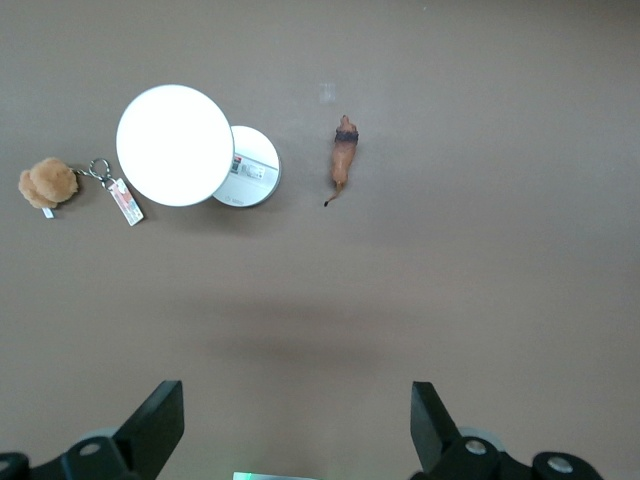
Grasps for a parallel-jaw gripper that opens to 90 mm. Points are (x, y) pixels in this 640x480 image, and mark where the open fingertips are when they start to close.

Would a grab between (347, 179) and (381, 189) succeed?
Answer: No

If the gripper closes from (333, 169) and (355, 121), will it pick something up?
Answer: No

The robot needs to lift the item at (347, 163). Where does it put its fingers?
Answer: [[329, 147], [360, 147]]

